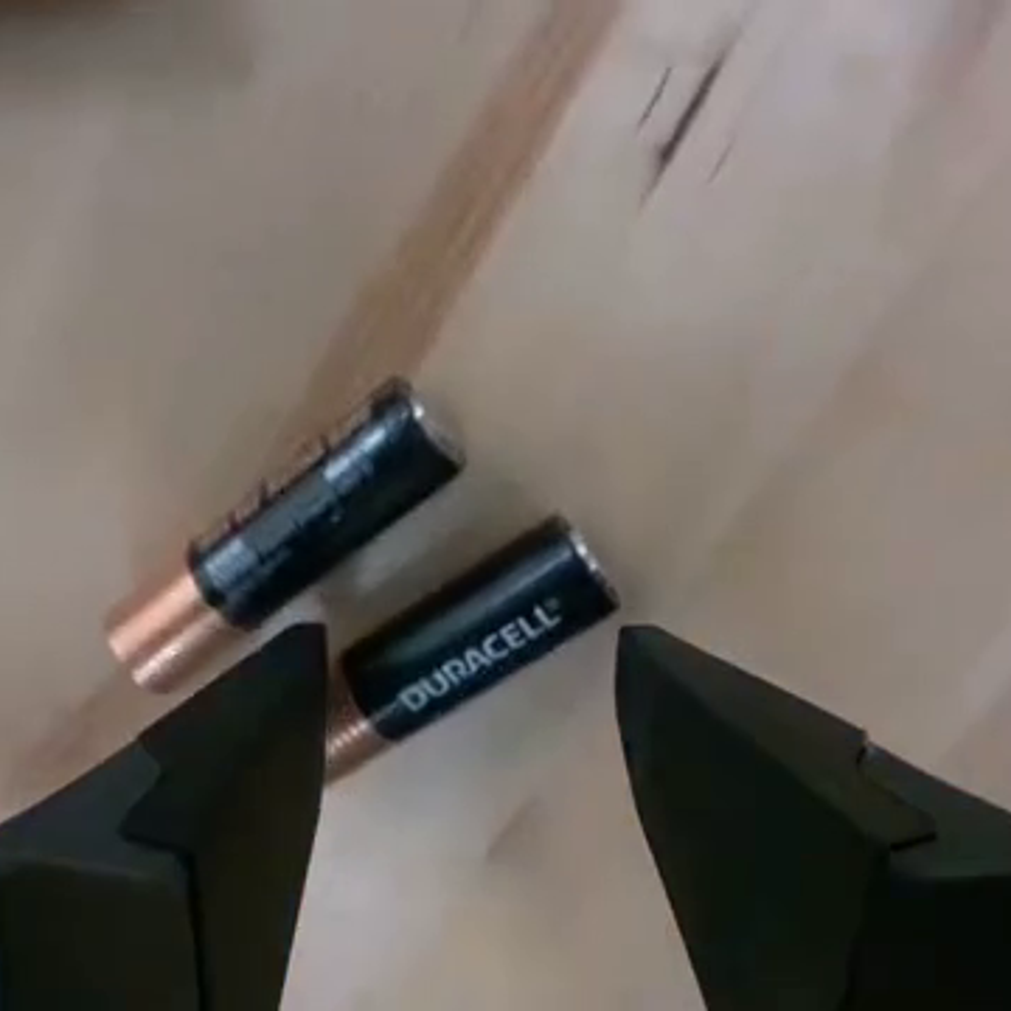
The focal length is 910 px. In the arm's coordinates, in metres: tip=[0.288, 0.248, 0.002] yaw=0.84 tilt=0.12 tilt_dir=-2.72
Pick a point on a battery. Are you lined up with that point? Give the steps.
Battery: at (369, 473)
Where the gripper would land: (486, 672)
Offset right in the image: about -0.013 m
Offset up in the image: about 0.025 m
Image right, in the arm's axes = (cos(yaw), sin(yaw)) = (cos(0.84), sin(0.84)) = (0.667, 0.745)
Image up, in the arm's axes = (-sin(yaw), cos(yaw)) = (-0.745, 0.667)
Move = offset right * image right + offset up * image up = -0.013 * (0.667, 0.745) + 0.025 * (-0.745, 0.667) = (-0.027, 0.007) m
Goal = tip + move = (0.288, 0.248) + (-0.027, 0.007) = (0.261, 0.255) m
Distance to move = sqrt((-0.027)^2 + 0.007^2) = 0.028 m
Lined up (within 0.02 m)? 0.028 >= 0.02, so no
